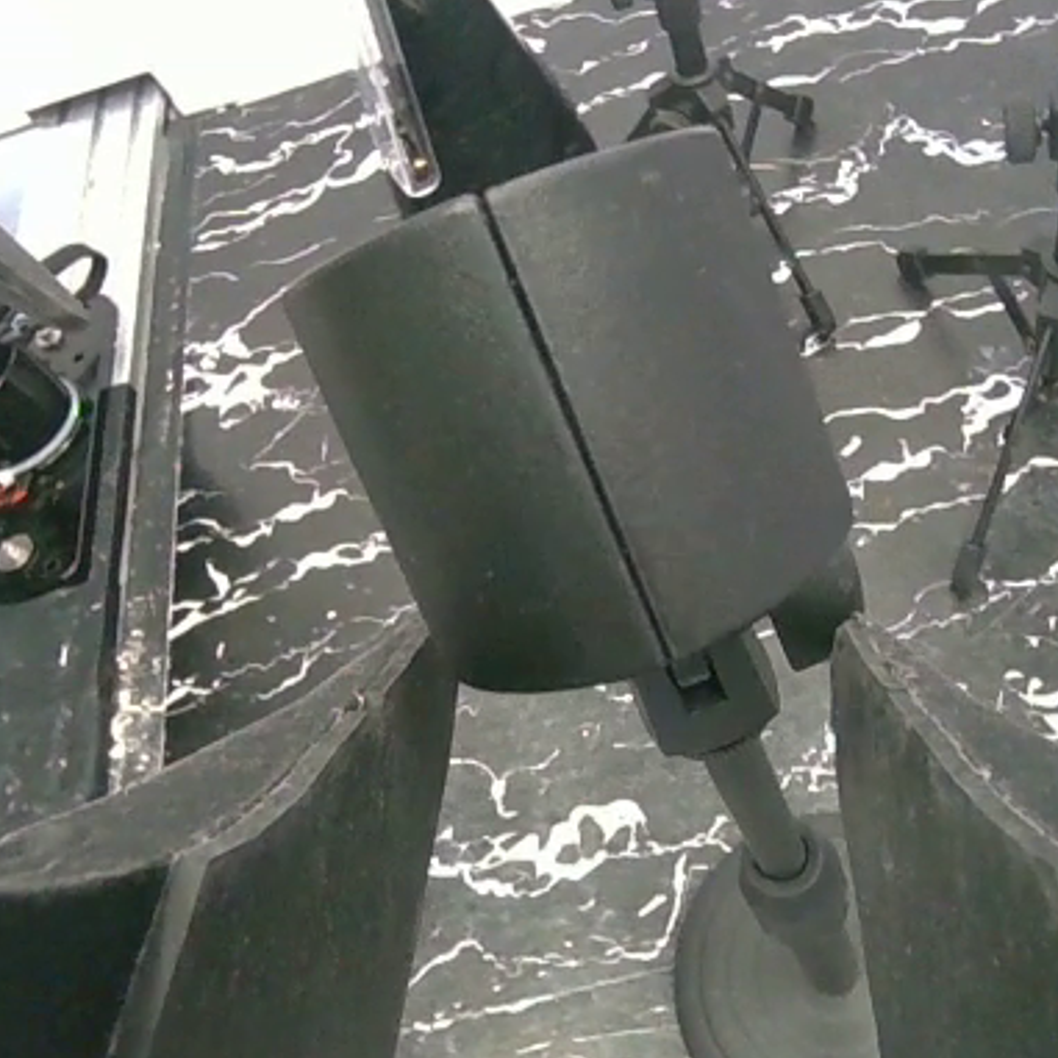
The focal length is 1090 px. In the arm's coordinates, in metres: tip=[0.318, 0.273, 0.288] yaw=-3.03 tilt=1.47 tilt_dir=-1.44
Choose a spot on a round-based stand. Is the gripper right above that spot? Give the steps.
Round-based stand: pixel (781, 1053)
Going straight down, the gripper lands at: (640, 641)
Offset right in the picture: about -0.008 m (as if seen from straight overhead; perspective puts the point's pixel right of the landing spot)
Offset up in the picture: about -0.016 m
Picture right, in the arm's axes = (cos(yaw), sin(yaw)) = (cos(-3.03), sin(-3.03)) = (-0.994, -0.111)
Picture up, in the arm's axes = (-sin(yaw), cos(yaw)) = (0.111, -0.994)
Move = offset right * picture right + offset up * picture up = -0.008 * (-0.994, -0.111) + (-0.016) * (0.111, -0.994) = (0.006, 0.017) m
Goal = tip + move = (0.318, 0.273) + (0.006, 0.017) = (0.324, 0.290) m
Length of the move = sqrt(0.006^2 + 0.017^2) = 0.018 m
Lined up (within 0.02 m)? 0.018 < 0.02, so yes
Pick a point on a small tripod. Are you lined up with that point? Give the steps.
Small tripod: pixel (695, 95)
Going straight down, the gripper lands at: (640, 641)
Offset right in the picture: about -0.012 m (as if seen from straight overhead; perspective puts the point's pixel right of the landing spot)
Offset up in the picture: about 0.350 m
Picture right, in the arm's axes = (cos(yaw), sin(yaw)) = (cos(-3.03), sin(-3.03)) = (-0.994, -0.111)
Picture up, in the arm's axes = (-sin(yaw), cos(yaw)) = (0.111, -0.994)
Move = offset right * picture right + offset up * picture up = -0.012 * (-0.994, -0.111) + 0.350 * (0.111, -0.994) = (0.051, -0.347) m
Goal = tip + move = (0.318, 0.273) + (0.051, -0.347) = (0.369, -0.074) m
Length of the move = sqrt(0.051^2 + (-0.347)^2) = 0.351 m
Lined up (within 0.02 m)? 0.351 >= 0.02, so no
